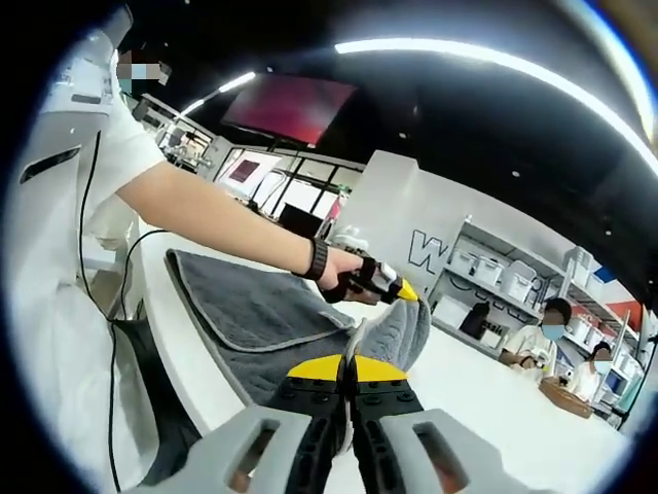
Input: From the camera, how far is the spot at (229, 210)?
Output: Close to 233 mm.
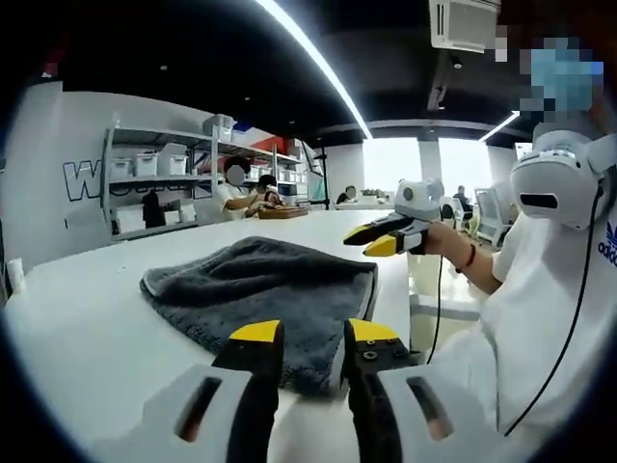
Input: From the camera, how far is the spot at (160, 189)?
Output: Close to 2250 mm.
